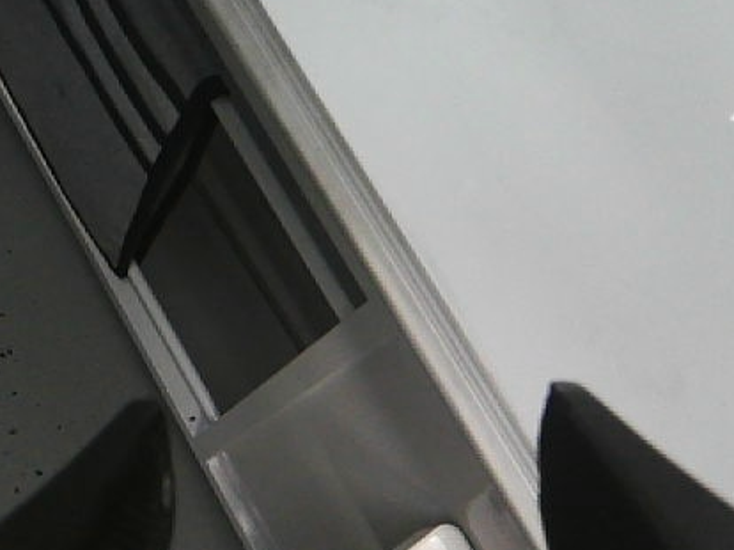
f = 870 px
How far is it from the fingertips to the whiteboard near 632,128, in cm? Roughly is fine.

20 centimeters

